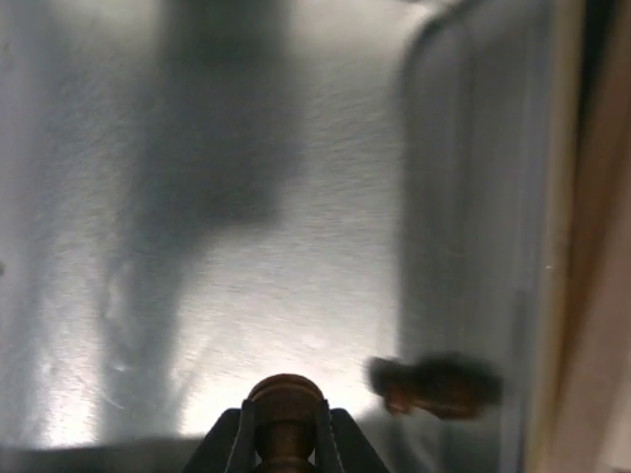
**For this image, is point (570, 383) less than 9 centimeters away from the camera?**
no

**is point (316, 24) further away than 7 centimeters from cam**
yes

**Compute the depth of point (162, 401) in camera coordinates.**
16.3 centimeters

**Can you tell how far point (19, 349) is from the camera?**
15.3 centimeters

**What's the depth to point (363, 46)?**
17.1 centimeters

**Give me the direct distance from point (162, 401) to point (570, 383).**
13.7 centimeters

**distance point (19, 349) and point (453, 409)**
14.4 centimeters

